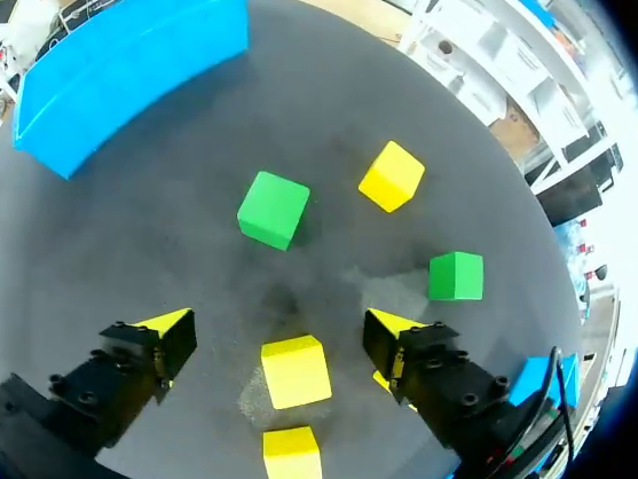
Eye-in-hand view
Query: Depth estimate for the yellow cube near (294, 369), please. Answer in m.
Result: 0.097 m.
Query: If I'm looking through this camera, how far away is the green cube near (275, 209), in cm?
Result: 11.6 cm.
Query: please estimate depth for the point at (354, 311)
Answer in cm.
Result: 13.9 cm.
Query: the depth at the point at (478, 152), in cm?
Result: 19.6 cm.
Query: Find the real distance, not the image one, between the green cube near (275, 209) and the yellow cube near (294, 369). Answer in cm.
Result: 7.7 cm.
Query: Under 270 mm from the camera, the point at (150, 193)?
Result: Yes.
